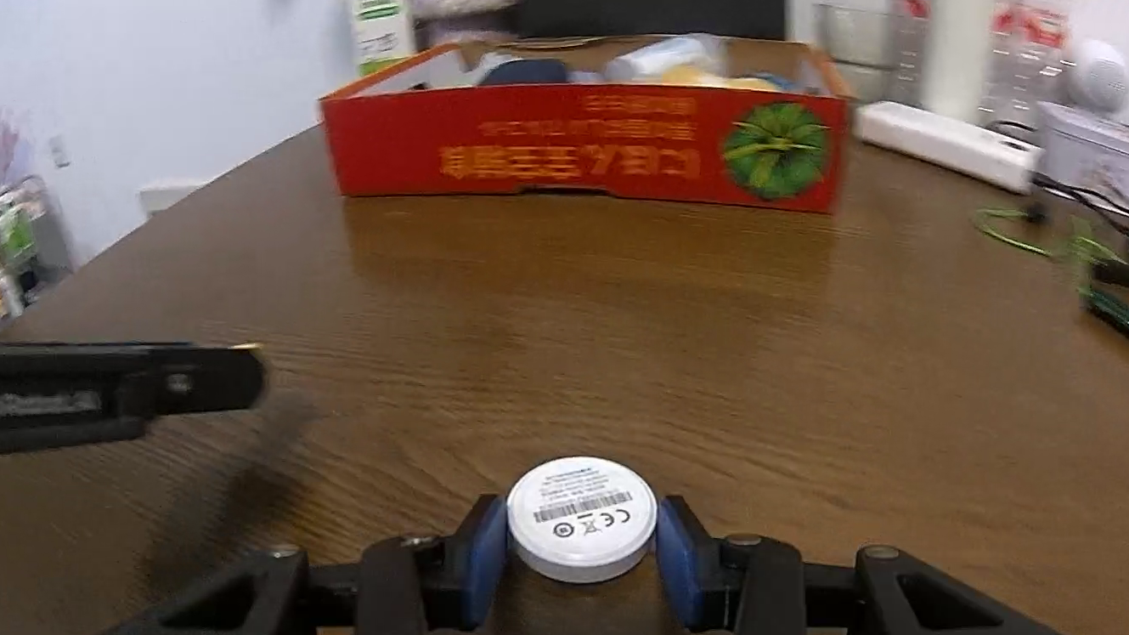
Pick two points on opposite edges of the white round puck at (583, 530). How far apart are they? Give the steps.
Real span: about 3.3 cm
Endpoints: (580, 456), (586, 583)
Apparent span = sqrt((586 - 580)^2 + (583 - 456)^2) = 127 px
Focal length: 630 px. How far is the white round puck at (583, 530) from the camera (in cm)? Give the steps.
Depth = focal length * real span / apparent span = 630 * 3.3 / 127 = 16.4 cm
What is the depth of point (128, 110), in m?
0.977
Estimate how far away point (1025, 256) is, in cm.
30.6
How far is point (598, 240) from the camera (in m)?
0.328
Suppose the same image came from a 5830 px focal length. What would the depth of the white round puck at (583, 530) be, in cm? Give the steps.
Depth = focal length * real span / apparent span = 5830 * 3.3 / 127 = 151.5 cm
